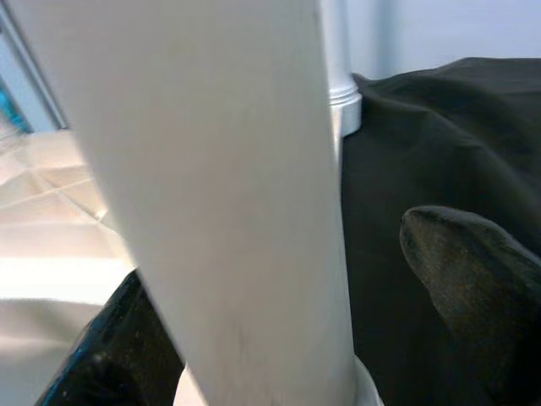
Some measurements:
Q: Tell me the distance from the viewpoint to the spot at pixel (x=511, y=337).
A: 6.1 centimeters.
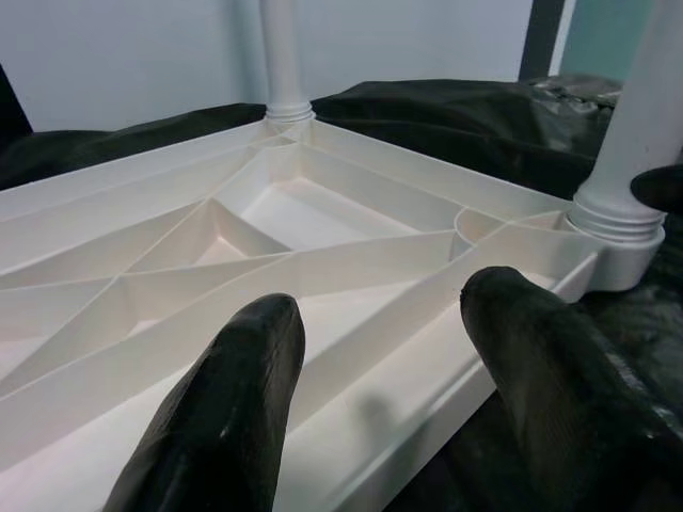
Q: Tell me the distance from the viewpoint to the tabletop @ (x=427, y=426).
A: 15.0 centimeters.
